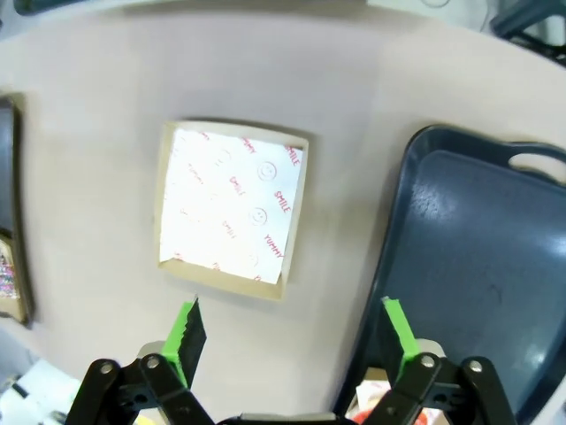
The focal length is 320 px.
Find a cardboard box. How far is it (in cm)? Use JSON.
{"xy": [210, 274], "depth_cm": 31.4}
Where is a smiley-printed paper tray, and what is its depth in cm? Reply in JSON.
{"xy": [231, 179], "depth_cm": 29.5}
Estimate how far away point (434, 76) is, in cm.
23.8
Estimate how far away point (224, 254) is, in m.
0.317
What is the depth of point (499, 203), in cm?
24.7
